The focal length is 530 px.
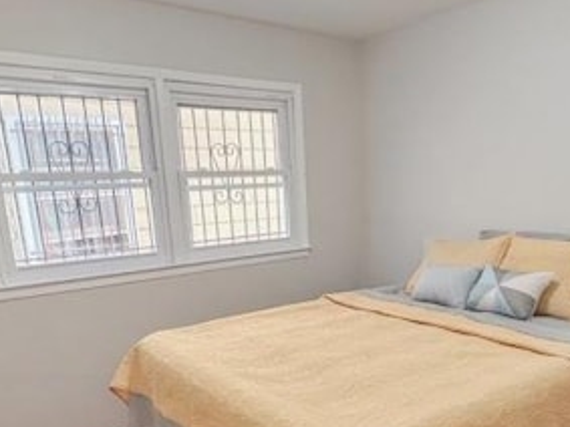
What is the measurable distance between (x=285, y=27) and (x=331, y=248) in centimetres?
151

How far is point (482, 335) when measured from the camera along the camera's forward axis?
215 cm

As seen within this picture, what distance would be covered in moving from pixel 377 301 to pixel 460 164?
1161 mm

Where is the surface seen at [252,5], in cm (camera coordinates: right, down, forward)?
(-16, -113, 333)

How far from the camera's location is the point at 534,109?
303cm

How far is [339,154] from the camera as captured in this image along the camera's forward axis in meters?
4.07

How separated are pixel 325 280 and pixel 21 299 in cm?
205

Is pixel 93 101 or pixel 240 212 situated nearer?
pixel 93 101

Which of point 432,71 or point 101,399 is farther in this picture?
point 432,71

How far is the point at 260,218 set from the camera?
3.81 meters

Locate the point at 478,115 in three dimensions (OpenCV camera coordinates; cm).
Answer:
(118, -56, 333)

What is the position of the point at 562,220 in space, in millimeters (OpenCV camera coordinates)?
(1537, 50, 2877)

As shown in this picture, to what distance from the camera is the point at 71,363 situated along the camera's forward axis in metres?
2.90

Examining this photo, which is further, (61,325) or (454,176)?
(454,176)

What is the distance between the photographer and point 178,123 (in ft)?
11.0

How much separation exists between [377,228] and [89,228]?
206 cm

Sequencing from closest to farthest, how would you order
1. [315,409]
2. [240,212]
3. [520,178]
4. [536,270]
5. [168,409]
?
[315,409] < [168,409] < [536,270] < [520,178] < [240,212]

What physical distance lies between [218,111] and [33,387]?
1969mm

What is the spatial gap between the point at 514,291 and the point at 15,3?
8.92 ft

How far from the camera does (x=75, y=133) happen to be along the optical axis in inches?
121

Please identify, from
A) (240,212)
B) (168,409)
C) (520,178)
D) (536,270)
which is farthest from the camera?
(240,212)

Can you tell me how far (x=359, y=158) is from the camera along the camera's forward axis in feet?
13.7

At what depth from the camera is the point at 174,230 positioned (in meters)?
3.29
